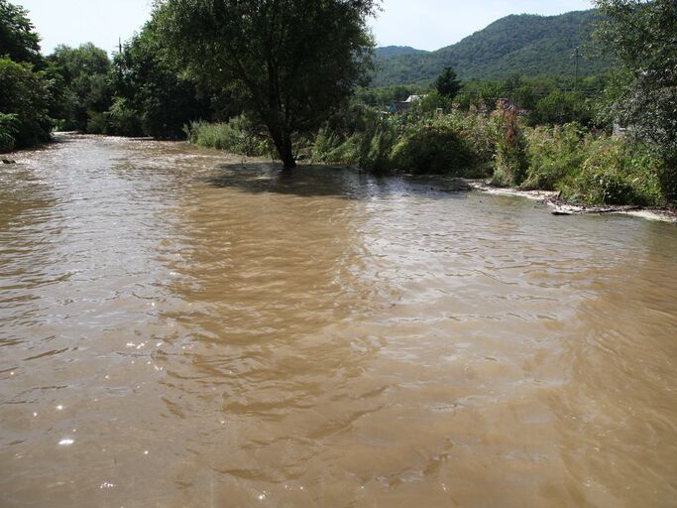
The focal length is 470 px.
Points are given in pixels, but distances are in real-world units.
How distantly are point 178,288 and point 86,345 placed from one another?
146 cm

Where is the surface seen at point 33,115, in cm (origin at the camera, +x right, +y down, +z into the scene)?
(-1871, -848, 2894)

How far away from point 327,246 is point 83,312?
3634 mm

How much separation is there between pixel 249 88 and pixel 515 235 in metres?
14.3

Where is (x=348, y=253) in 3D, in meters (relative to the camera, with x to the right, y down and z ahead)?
(0.15, -0.01, 6.96)

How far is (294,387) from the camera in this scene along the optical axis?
3.40 meters

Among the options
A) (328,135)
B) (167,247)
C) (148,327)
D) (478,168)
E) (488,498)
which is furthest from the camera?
(328,135)

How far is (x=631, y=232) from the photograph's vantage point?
28.6 ft

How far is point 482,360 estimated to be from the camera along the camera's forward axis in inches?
149

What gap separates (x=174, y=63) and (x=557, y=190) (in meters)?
14.5

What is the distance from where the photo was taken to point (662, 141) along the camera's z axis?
9.78 metres

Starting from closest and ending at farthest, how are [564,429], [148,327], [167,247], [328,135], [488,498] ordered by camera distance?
[488,498] → [564,429] → [148,327] → [167,247] → [328,135]

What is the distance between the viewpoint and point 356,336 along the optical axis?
4.21 metres

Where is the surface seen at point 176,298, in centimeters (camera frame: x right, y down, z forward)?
(-173, 47, 506)

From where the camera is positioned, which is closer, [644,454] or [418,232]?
[644,454]

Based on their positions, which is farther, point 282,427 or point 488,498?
point 282,427

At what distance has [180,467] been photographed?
2.61m

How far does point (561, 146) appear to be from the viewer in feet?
44.9

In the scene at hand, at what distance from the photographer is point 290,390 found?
336cm

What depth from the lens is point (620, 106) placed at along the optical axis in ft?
33.5

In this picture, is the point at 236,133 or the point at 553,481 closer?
the point at 553,481

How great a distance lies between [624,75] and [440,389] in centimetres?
1046

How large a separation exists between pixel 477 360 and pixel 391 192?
10.2 meters
